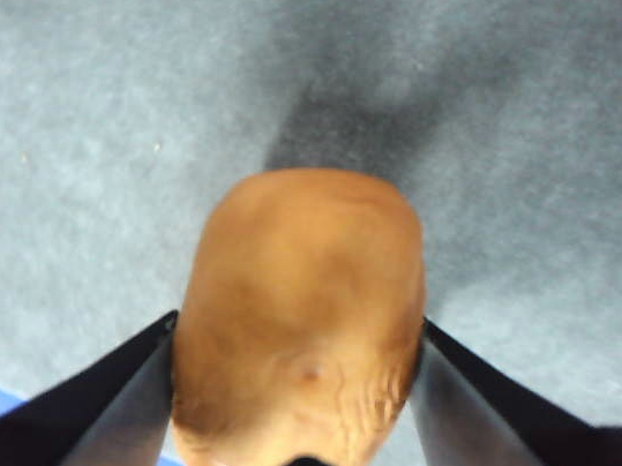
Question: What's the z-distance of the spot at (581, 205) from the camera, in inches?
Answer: 5 in.

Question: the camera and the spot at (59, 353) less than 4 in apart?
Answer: No.

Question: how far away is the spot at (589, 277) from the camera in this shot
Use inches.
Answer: 6 in.

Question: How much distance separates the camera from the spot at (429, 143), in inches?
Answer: 5 in.

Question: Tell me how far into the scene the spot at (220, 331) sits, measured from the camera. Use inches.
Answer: 4 in.

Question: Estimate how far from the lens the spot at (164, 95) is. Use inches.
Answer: 5 in.

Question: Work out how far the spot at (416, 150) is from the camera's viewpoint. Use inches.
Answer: 5 in.

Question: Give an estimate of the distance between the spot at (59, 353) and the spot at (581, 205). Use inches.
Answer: 7 in.

